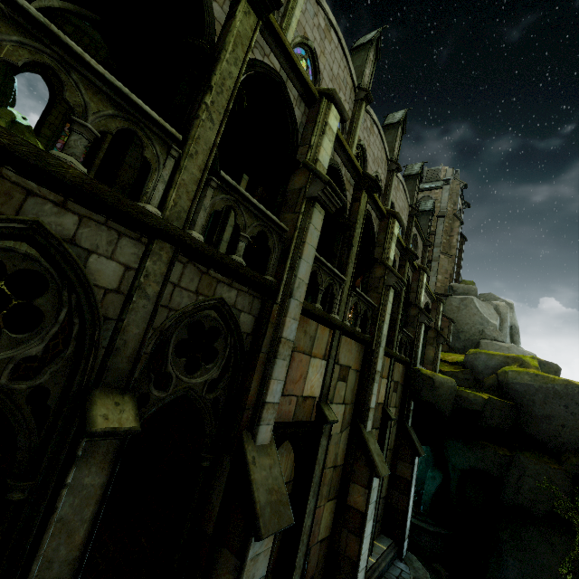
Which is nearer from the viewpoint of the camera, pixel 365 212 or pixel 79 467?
pixel 79 467

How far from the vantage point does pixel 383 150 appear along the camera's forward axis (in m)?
19.7

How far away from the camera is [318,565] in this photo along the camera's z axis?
9.02m

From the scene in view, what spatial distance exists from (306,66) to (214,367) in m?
13.5

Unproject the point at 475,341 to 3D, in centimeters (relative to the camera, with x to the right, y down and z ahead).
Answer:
(1666, 466, 2594)

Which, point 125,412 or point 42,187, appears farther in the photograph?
point 125,412

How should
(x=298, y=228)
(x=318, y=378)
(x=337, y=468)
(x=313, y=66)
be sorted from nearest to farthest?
(x=298, y=228) → (x=318, y=378) → (x=337, y=468) → (x=313, y=66)

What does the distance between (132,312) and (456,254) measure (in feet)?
112

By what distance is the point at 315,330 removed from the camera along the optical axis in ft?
26.5

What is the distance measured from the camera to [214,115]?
5.03 m

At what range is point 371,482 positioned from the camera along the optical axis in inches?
368

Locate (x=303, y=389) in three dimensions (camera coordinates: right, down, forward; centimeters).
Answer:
(38, 268, 777)

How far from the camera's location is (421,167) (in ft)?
84.8

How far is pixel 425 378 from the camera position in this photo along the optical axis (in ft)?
48.2

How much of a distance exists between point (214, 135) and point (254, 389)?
15.7 ft

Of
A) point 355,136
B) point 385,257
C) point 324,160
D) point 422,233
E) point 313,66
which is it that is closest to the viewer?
point 324,160

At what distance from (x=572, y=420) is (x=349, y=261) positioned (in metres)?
16.0

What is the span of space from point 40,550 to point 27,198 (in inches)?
152

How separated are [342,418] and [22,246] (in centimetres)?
941

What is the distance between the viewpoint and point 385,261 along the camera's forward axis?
38.8ft

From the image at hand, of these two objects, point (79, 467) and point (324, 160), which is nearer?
point (79, 467)

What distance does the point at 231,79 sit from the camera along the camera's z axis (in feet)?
17.3

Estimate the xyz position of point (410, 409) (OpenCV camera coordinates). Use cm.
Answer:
(623, 618, 1493)
